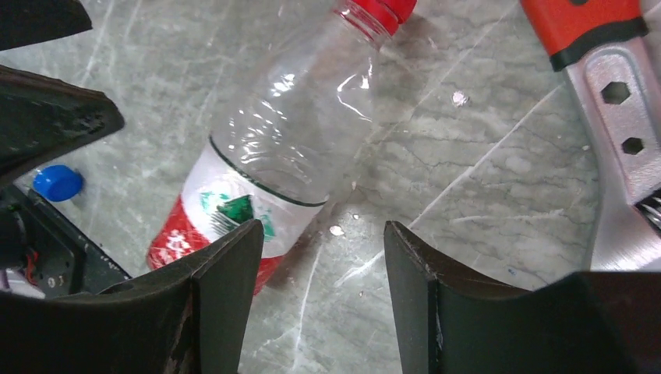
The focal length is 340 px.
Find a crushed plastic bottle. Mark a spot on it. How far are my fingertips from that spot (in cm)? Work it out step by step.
Where the fingertips would meet: at (323, 228), depth ≈ 14.9 cm
Crushed plastic bottle: at (290, 134), depth ≈ 15.0 cm
Ahead = object depth - fingertip depth = 15.0 - 14.9 = 0.1 cm
Right of the fingertips ≈ -1.5 cm
Down from the fingertips ≈ -4.1 cm
Distance = √(ahead² + right² + down²) = √(0.1² + (-1.5)² + (-4.1)²) = 4.4 cm
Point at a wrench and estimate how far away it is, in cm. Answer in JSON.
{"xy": [591, 31], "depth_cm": 12.2}
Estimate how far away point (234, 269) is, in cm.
10.9
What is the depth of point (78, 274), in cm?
31.9
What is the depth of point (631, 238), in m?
0.123
